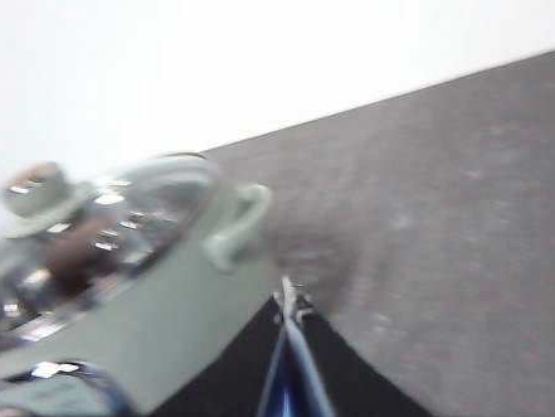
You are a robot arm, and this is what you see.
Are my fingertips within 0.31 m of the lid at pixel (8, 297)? No
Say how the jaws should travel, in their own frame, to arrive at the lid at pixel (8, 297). 0.232 m left; 0.176 m down; 0.297 m forward
